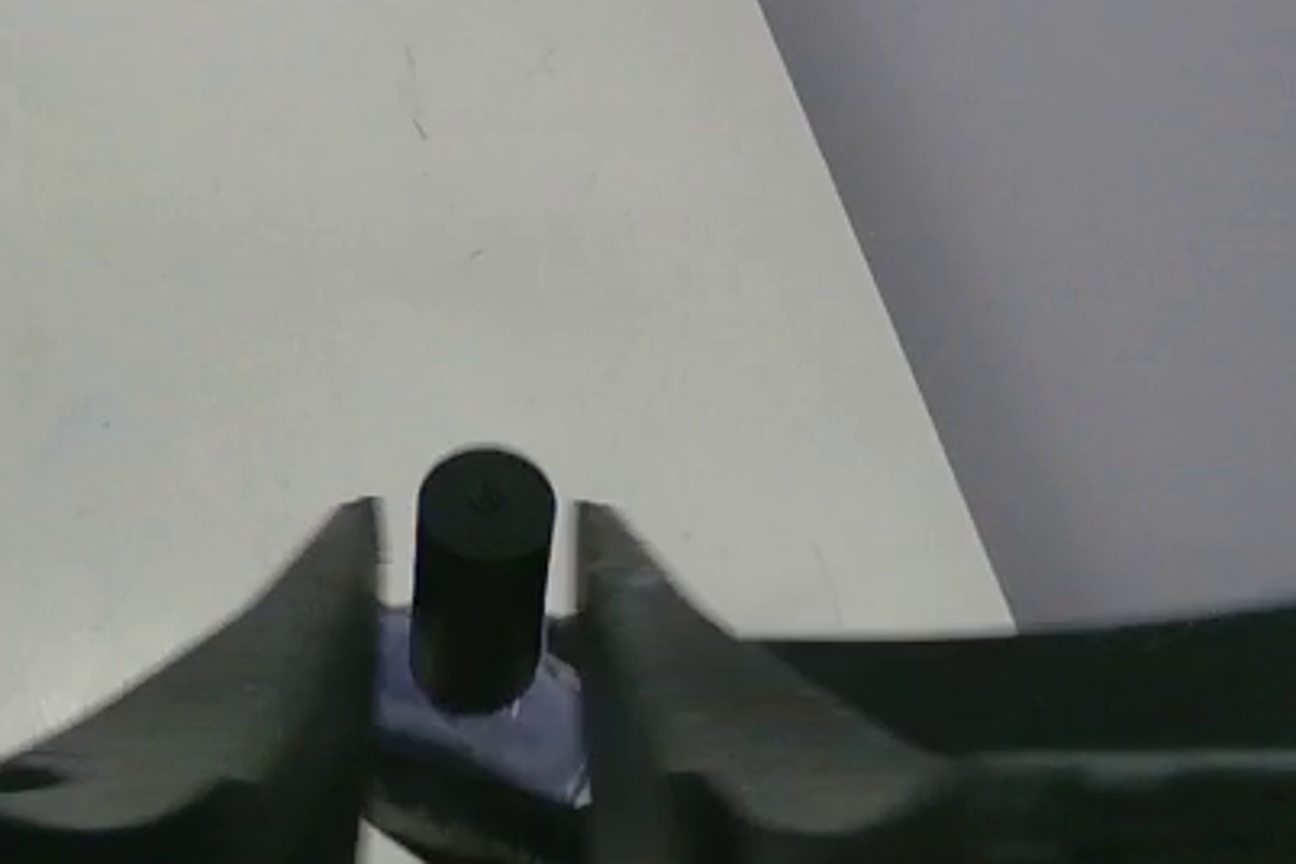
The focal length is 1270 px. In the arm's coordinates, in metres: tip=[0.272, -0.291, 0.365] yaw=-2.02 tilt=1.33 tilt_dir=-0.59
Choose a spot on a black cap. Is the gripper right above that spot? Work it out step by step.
Black cap: pixel (488, 501)
Where the gripper would land: (476, 529)
Offset right in the image ≈ -0.007 m
Offset up in the image ≈ -0.002 m
Image right, in the arm's axes = (cos(yaw), sin(yaw)) = (cos(-2.02), sin(-2.02)) = (-0.434, -0.901)
Image up, in the arm's axes = (-sin(yaw), cos(yaw)) = (0.901, -0.434)
Move = offset right × image right + offset up × image up = -0.007 × (-0.434, -0.901) + (-0.002) × (0.901, -0.434) = (0.001, 0.007) m
New position = tip + move = (0.272, -0.291) + (0.001, 0.007) = (0.273, -0.284) m
Distance to move = √(0.001² + 0.007²) = 0.007 m
Lined up (within 0.02 m)? 0.007 < 0.02, so yes
